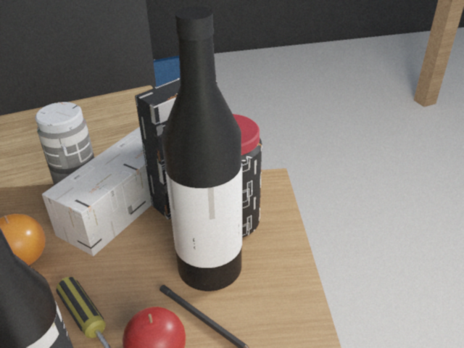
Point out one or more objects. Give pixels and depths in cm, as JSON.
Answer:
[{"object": "box", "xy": [101, 196], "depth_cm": 55.8}, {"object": "bottle", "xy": [203, 163], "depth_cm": 42.4}]

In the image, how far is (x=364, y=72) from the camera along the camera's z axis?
108.23 inches

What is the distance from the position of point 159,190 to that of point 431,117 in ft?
6.803

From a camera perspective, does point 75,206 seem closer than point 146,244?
Yes

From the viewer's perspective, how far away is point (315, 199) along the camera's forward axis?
73.67 inches

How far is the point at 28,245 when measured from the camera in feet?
1.761

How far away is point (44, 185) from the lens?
0.688 m

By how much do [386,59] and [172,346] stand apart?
2.780m

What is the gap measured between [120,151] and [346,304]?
1078 millimetres

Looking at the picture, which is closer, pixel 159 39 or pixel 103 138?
pixel 103 138

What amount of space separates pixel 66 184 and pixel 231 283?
9.16 inches

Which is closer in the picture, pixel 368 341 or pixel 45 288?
pixel 45 288

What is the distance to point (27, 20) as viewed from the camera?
780mm

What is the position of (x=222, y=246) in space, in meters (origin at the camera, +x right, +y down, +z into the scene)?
(-0.010, 0.076, 0.496)

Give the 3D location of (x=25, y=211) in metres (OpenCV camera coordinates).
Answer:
(-0.282, 0.051, 0.645)

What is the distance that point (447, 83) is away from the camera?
2635 millimetres

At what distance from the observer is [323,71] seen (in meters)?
2.771

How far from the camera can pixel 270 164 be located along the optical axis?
206.1 centimetres
